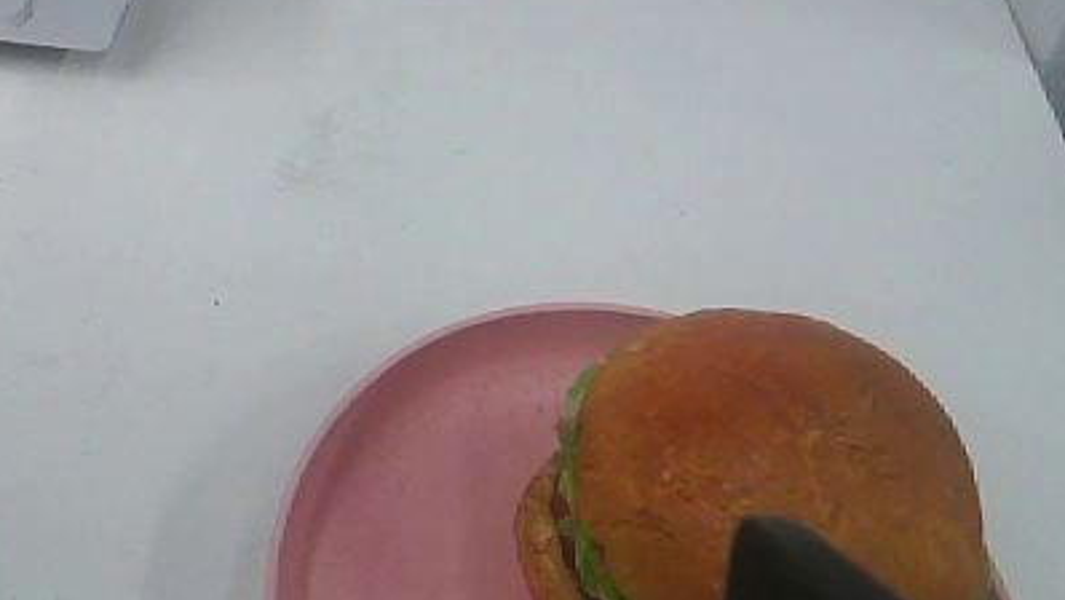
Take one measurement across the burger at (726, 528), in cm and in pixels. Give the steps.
Physical size ≈ 11.7 cm
Edge pixels: (532, 588), (967, 456)
Apparent size = √((967 − 532)² + (588 − 456)²) = 455 px
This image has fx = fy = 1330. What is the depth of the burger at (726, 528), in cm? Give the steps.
Distance = focal length × physical size ÷ apparent size = 1330 × 11.7 ÷ 455 = 34.2 cm
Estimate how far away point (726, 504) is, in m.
0.312
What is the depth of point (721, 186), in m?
0.518
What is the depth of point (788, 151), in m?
0.534
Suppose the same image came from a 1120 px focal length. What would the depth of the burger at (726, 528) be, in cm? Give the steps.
Distance = focal length × physical size ÷ apparent size = 1120 × 11.7 ÷ 455 = 28.8 cm
